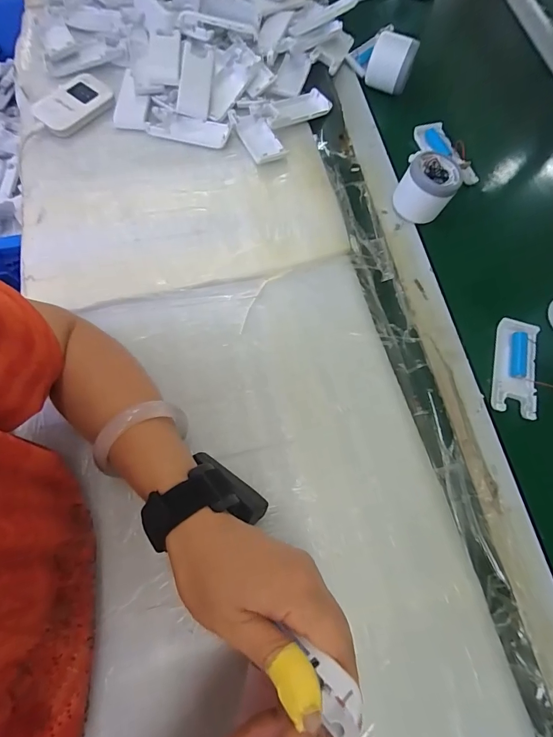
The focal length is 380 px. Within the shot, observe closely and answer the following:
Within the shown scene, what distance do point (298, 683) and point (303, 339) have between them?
28.3 centimetres

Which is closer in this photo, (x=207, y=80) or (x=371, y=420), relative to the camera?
(x=371, y=420)

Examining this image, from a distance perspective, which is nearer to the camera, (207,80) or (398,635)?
(398,635)

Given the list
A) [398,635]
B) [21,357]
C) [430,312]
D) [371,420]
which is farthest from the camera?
[430,312]

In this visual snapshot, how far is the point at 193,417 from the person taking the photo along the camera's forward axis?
0.354 metres

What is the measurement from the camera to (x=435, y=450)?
0.363m

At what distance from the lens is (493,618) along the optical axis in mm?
310

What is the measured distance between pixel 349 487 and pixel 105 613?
0.730 feet

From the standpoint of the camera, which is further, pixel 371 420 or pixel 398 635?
pixel 371 420

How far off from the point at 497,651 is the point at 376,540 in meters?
0.120

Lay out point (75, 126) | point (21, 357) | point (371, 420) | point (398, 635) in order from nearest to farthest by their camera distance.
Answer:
point (21, 357) < point (398, 635) < point (371, 420) < point (75, 126)

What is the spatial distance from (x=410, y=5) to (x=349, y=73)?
0.975ft

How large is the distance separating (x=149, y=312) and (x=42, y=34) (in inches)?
17.51

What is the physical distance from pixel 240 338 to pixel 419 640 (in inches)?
11.77

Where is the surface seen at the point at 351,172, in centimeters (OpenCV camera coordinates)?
(9.2, -24.1, 48.9)

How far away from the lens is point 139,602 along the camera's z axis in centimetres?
29.2

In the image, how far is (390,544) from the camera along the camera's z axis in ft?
1.056

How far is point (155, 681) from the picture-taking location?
0.904 feet

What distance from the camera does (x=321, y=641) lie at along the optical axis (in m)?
0.197

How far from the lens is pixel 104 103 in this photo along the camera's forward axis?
48.3 cm

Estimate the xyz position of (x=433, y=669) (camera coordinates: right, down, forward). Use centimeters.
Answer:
(12.0, 23.1, 28.9)

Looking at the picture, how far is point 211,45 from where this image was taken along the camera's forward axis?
51.8cm

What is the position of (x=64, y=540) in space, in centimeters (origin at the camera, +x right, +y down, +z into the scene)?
(-14.4, 11.8, 25.1)
